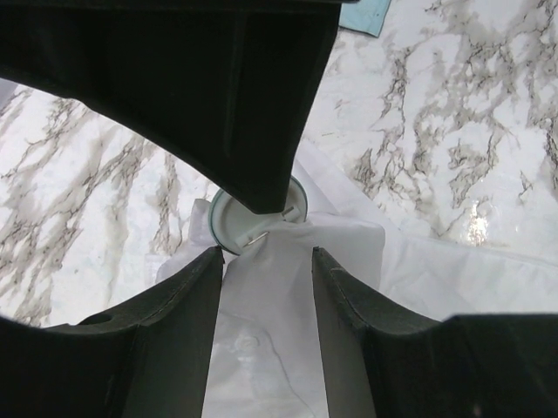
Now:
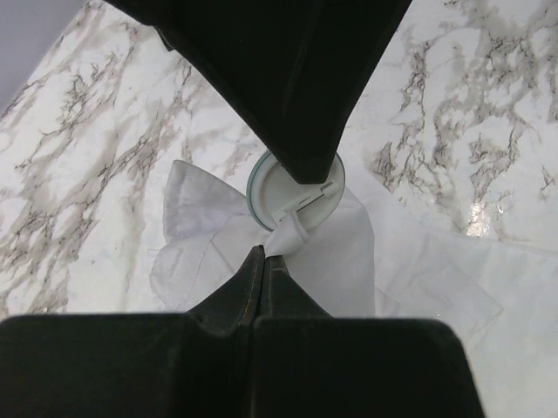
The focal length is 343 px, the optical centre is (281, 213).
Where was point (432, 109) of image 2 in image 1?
[412, 115]
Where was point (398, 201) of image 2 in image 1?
[377, 208]
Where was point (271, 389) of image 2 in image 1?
on the gripper
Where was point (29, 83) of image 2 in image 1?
[16, 92]
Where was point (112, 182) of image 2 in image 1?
[96, 191]
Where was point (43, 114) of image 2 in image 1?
[29, 124]
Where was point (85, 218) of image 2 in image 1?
[70, 227]
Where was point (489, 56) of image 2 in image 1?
[469, 61]
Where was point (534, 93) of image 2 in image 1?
[513, 98]
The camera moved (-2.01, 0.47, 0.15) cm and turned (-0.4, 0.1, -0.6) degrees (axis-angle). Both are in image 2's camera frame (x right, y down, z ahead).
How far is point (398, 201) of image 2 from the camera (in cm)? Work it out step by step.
Same point in image 1: (377, 208)
Lens distortion: small
With the camera's turn undone = (377, 208) rotated by (0.4, -0.1, 0.6) degrees = (376, 207)
Shift in x = 376 - 398 = -22 px
Pixels from centre = 376 - 281 = 95 px
Depth = (focal length * move right - pixels from centre * move ahead) / shift = (343 * (-2.01) - 95 * 0.15) / (-22) = (-689.43 - 14.25) / (-22) = -703.68 / (-22) = 32.0 cm
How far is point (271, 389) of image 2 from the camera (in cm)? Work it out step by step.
Same point in image 1: it moves with the camera, so can't triangulate
Estimated depth: about 2.9 cm
